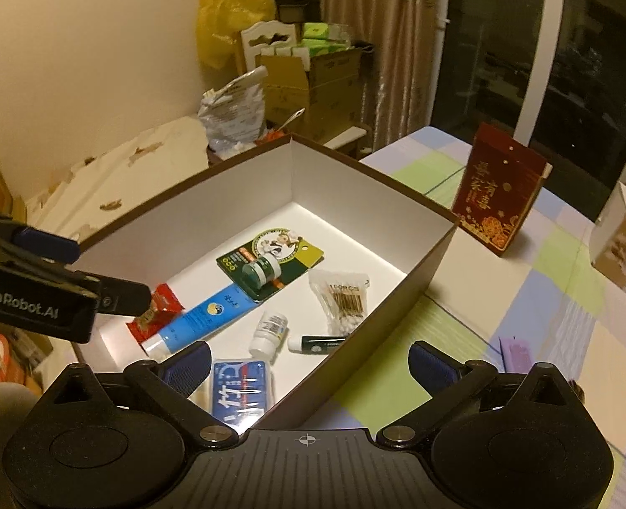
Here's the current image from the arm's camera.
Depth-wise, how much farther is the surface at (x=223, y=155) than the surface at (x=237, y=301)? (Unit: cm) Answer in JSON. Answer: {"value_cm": 67.8}
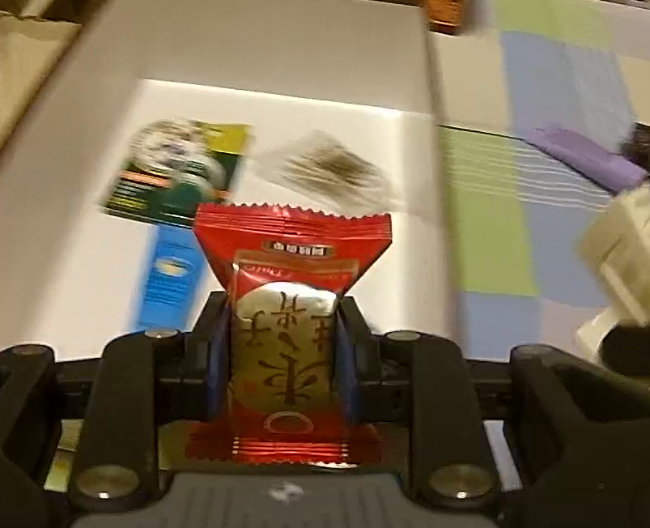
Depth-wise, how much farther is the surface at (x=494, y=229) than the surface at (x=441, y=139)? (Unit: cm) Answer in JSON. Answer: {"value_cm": 11.8}
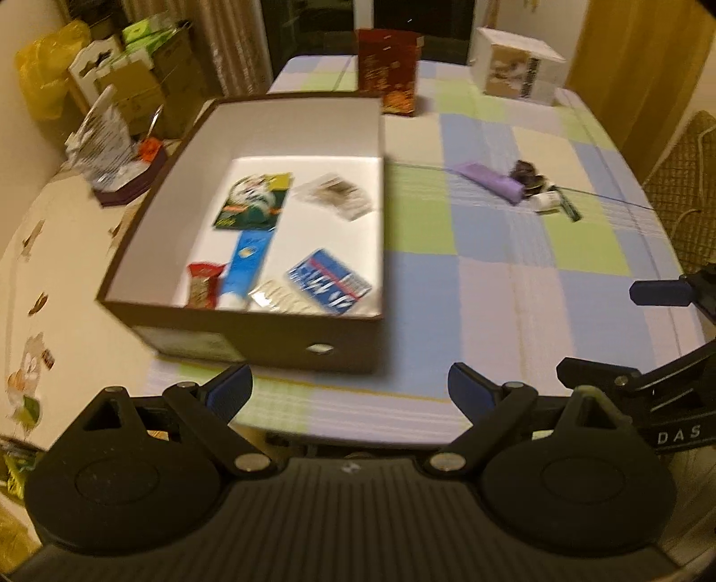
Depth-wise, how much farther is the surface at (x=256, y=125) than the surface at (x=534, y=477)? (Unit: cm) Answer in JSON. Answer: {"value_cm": 40.1}
